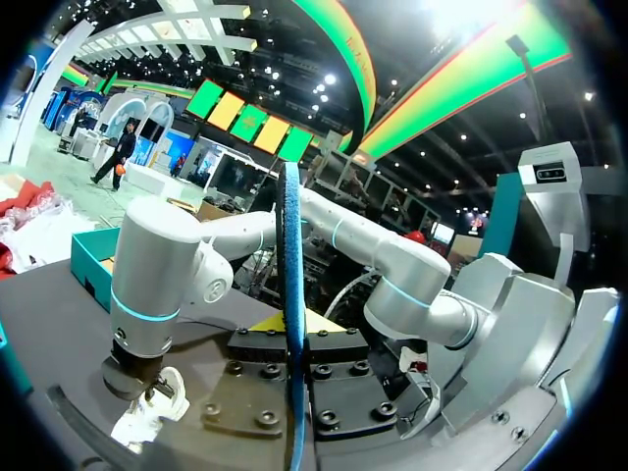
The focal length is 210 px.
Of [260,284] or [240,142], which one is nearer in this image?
[260,284]

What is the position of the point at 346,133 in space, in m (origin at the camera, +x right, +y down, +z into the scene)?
(1.338, -3.380, 6.304)

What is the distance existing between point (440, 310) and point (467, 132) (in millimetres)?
5948

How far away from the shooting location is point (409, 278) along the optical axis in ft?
1.099

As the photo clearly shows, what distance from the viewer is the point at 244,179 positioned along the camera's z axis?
19.830 feet

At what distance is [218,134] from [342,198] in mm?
5653

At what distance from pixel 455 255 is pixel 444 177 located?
2853 mm

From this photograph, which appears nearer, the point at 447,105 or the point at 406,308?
the point at 406,308

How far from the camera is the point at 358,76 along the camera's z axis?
336.1 centimetres

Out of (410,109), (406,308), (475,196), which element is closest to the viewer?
(406,308)

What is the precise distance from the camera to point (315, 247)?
2.471 metres

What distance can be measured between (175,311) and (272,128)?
702.1cm

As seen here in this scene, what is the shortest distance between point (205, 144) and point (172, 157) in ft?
4.046

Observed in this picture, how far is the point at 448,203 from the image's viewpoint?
6.538 meters

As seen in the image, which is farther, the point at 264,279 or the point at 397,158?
the point at 397,158

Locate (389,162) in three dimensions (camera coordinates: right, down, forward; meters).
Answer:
(2.898, -2.557, 6.628)

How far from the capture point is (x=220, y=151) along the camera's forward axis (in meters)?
5.868

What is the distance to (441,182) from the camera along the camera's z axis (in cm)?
643.5

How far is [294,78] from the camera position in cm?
466.4

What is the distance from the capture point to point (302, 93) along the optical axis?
5.332m

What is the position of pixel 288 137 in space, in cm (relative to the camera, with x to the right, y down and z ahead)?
(-58.5, -316.6, 626.3)

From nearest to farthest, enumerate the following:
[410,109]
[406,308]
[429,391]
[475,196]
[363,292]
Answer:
[406,308] → [429,391] → [363,292] → [410,109] → [475,196]

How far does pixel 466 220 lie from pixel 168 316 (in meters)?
8.718
